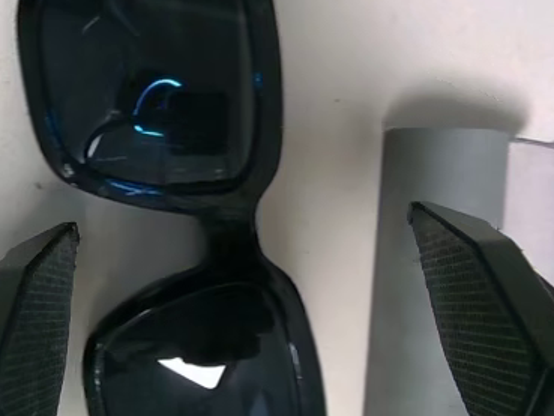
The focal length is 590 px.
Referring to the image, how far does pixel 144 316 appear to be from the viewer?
0.141m

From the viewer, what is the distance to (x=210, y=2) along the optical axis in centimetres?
13.5

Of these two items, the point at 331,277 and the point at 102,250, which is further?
the point at 331,277

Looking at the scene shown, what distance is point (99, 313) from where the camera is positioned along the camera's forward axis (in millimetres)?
146

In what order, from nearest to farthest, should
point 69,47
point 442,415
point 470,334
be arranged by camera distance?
point 470,334
point 69,47
point 442,415

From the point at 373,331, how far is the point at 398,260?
25 mm

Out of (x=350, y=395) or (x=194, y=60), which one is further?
(x=350, y=395)

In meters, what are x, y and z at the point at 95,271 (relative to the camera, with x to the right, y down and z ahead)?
(-0.046, 0.016, 0.145)

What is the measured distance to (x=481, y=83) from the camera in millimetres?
202

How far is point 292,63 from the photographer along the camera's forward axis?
16.7 cm

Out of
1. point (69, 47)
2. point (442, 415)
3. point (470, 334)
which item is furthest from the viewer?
point (442, 415)

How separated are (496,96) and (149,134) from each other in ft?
0.407

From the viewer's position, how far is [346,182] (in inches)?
7.07

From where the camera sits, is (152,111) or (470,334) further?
(152,111)

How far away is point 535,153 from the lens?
215 millimetres

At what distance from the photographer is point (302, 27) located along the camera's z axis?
0.168 meters

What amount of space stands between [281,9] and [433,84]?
58 mm

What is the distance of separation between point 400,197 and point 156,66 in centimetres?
8.2

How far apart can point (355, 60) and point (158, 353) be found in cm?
10.1

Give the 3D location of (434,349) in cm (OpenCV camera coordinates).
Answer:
(4.3, 3.9, 17.1)

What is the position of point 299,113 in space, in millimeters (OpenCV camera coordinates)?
(6, -27, 170)

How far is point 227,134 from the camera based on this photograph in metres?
0.144
